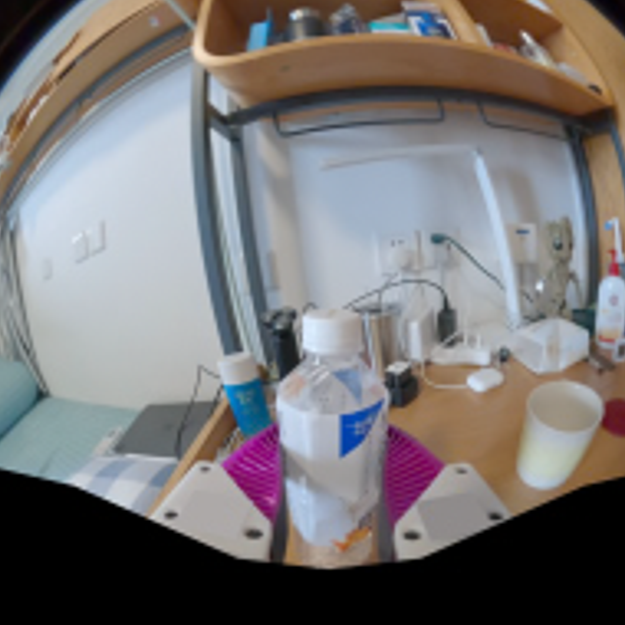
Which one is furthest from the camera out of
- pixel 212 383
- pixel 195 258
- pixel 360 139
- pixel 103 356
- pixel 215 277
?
pixel 103 356

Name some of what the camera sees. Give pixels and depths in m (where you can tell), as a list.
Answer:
- wooden desk (488, 468): 0.224 m
- clear plastic water bottle (333, 442)
- pale cream cup (557, 435): 0.148 m
- small teal-and-orange container (245, 386): 0.329 m
- red-capped bottle (610, 304)

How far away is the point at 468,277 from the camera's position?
1.756 feet

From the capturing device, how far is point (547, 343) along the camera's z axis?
1.070 ft

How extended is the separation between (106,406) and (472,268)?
1151 millimetres

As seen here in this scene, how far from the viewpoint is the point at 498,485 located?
19.6 cm

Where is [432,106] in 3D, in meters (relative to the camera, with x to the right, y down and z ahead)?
(0.238, -0.422, 0.434)

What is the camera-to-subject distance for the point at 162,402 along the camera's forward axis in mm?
706

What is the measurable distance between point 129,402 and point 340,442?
892mm

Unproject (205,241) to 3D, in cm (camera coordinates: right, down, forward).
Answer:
(-14.7, -9.5, 36.5)

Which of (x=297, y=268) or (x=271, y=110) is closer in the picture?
(x=271, y=110)

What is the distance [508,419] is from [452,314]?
0.724 ft

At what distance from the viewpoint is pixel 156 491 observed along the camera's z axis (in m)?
0.287

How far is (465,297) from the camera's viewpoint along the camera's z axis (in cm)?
54.6

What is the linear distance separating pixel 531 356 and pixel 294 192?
0.532m

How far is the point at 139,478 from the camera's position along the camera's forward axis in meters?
0.321

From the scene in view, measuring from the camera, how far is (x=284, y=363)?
0.418 m

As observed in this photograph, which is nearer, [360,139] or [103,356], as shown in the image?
[360,139]
